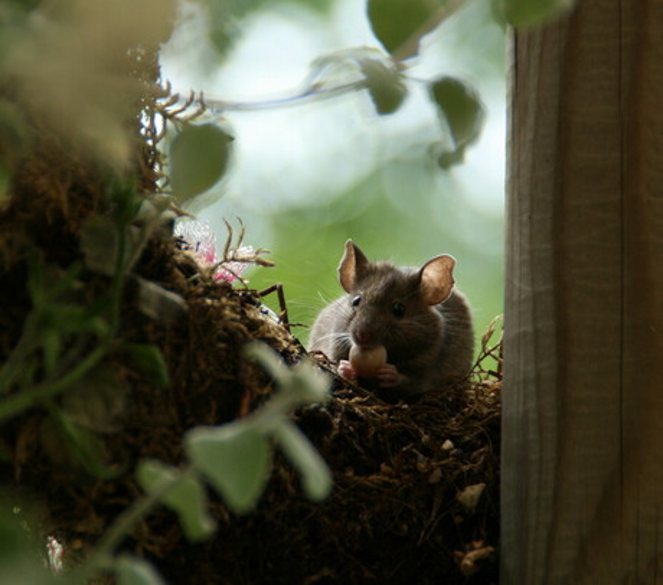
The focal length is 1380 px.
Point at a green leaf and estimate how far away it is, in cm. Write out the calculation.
Location: (457, 115)
Edges: (453, 78), (461, 160)
Apparent size = sqrt((461 - 453)**2 + (160 - 78)**2) = 82 px
True size ~ 3.3 cm
Depth = focal length * true size / apparent size = 1380 * 3.3 / 82 = 55.5 cm
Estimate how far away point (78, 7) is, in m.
0.51
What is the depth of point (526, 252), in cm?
81.0
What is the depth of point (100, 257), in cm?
65.0
